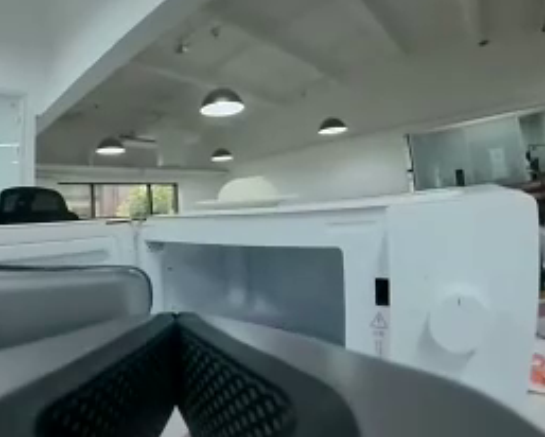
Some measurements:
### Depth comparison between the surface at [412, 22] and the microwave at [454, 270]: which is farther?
My answer is the surface at [412, 22].

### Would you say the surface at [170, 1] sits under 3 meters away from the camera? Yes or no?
yes

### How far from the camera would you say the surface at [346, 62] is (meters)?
4.58 meters or so.

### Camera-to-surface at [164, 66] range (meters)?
I'd say 3.85 meters.

